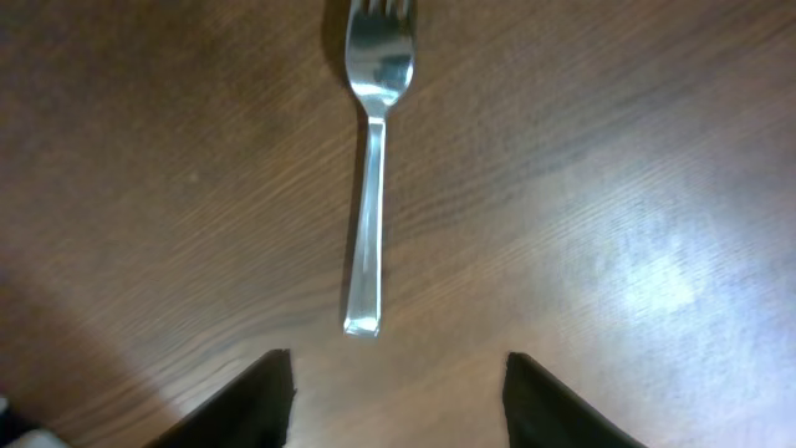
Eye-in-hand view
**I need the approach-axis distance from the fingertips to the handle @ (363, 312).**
106 millimeters

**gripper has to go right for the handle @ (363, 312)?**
no

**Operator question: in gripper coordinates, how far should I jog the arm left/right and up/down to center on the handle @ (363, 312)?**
left: 17 millimeters; down: 63 millimeters

